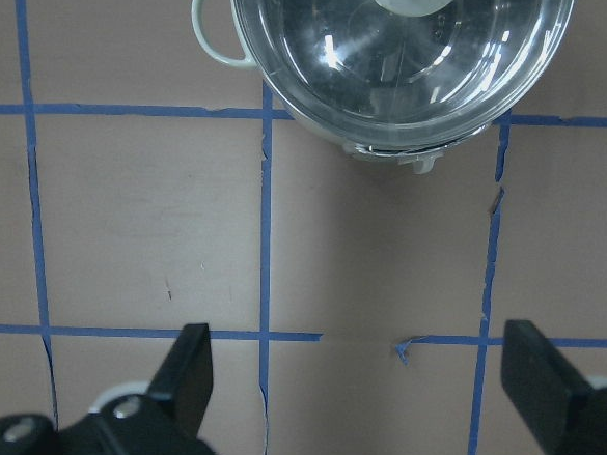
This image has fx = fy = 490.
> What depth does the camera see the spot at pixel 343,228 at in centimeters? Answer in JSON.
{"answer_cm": 51}
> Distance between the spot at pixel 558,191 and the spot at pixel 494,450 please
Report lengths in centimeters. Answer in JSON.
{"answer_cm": 31}
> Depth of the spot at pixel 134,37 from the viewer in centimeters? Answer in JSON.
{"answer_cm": 48}
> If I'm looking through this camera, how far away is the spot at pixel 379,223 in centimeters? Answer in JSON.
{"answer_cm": 51}
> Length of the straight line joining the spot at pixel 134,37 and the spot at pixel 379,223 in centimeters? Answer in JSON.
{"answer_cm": 31}
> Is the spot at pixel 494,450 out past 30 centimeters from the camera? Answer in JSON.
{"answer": true}
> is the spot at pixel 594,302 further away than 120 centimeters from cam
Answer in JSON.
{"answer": false}
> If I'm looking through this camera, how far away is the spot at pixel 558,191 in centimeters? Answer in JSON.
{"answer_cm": 49}
